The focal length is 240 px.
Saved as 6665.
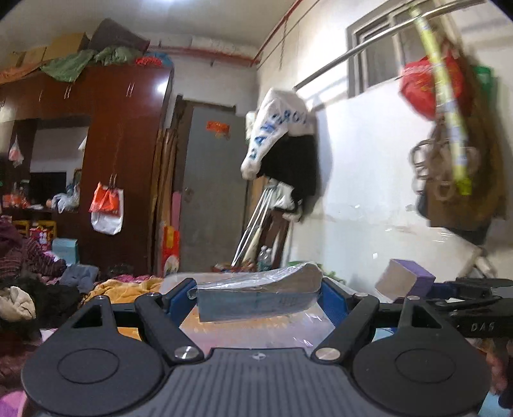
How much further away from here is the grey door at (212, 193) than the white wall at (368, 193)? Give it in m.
1.68

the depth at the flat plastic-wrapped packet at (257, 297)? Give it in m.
0.13

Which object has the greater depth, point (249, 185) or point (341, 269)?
point (249, 185)

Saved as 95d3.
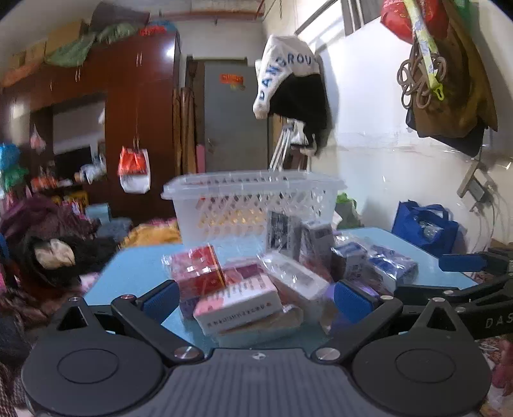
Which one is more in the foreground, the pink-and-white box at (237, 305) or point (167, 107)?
pink-and-white box at (237, 305)

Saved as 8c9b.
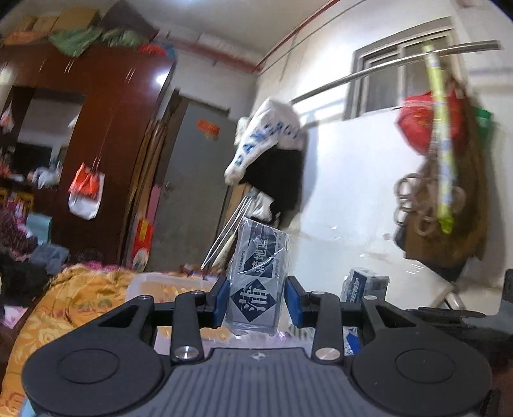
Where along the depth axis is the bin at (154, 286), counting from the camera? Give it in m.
0.34

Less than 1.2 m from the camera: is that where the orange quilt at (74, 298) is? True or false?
True

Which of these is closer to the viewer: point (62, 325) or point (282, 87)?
point (62, 325)

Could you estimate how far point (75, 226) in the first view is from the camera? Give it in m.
1.92

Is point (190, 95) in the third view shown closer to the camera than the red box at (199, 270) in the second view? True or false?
False

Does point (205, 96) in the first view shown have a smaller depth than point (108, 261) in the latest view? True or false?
False

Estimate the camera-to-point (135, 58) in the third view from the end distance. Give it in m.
1.88

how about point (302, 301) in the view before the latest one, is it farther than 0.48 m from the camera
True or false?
False

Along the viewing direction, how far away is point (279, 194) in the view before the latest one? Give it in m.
0.34

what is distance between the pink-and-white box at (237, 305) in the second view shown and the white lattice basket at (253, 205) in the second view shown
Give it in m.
0.18

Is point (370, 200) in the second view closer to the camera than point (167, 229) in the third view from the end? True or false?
True

